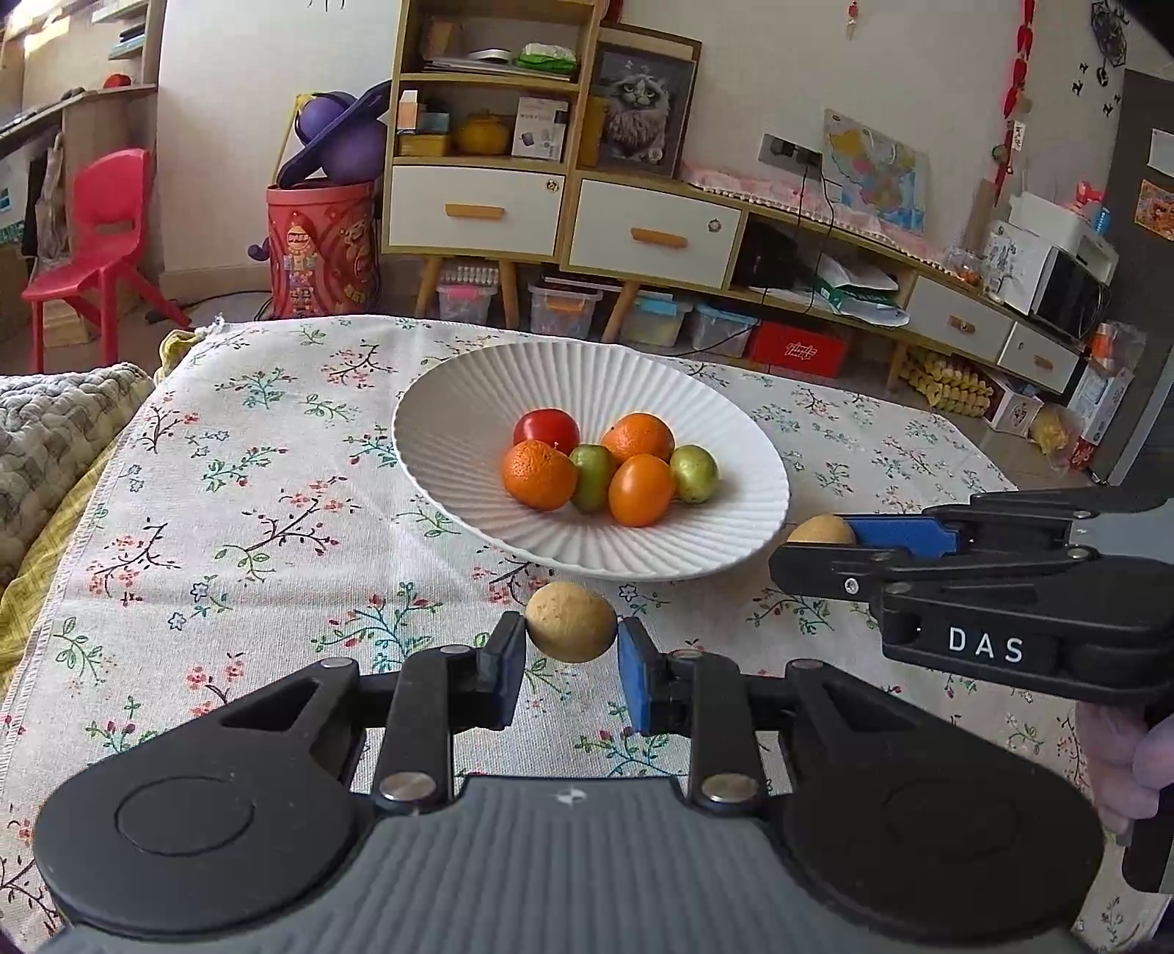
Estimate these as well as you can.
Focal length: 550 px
Of the red tomato @ (548, 425) and the small orange @ (540, 478), the one nearer the lens is the small orange.
The small orange @ (540, 478) has a width of 3.7 centimetres.
